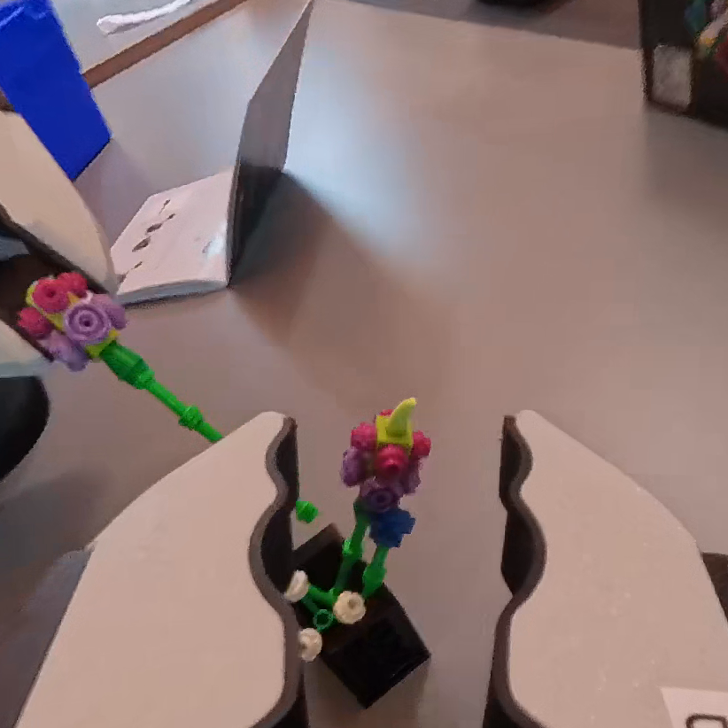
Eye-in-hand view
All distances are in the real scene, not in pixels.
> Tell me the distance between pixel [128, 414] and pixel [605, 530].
They're about 27.6 centimetres apart.
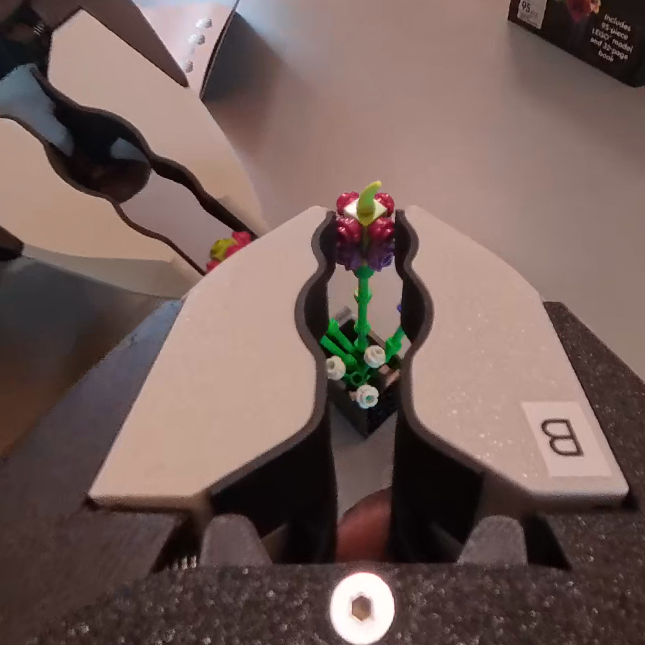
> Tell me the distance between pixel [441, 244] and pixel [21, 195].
They're about 12.4 centimetres apart.
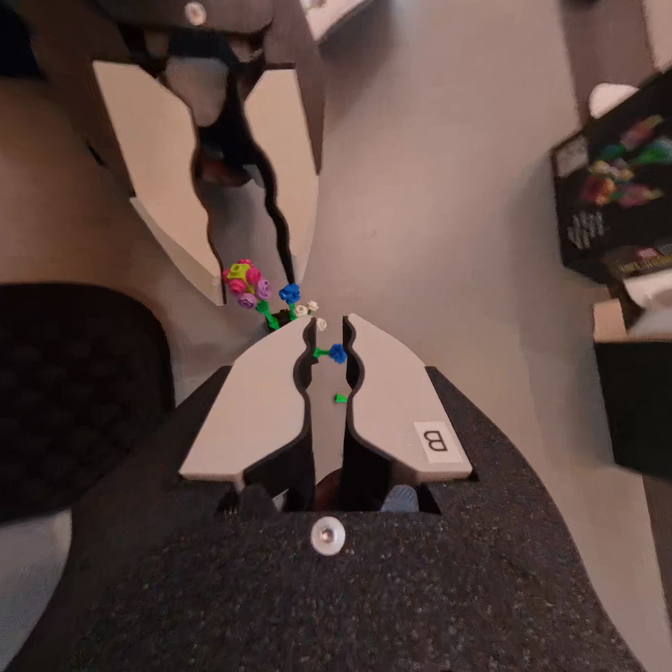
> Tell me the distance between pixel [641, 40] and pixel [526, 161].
They're about 23.2 centimetres apart.
